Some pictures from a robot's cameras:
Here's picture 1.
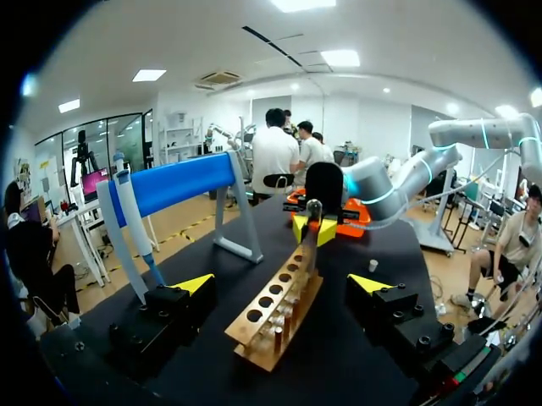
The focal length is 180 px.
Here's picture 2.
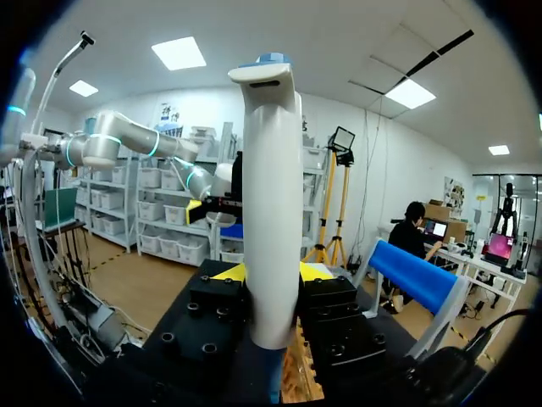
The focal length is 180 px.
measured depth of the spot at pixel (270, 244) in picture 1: 52.6 centimeters
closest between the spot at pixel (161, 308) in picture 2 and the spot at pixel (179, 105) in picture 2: the spot at pixel (161, 308) in picture 2
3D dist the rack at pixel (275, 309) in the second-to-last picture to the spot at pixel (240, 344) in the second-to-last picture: 9.4 centimeters
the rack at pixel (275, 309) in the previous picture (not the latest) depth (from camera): 23.1 centimeters
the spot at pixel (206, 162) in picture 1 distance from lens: 31.9 centimeters
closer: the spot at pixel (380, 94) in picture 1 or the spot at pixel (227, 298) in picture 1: the spot at pixel (227, 298) in picture 1
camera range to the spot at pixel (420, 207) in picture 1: 297.6 centimeters
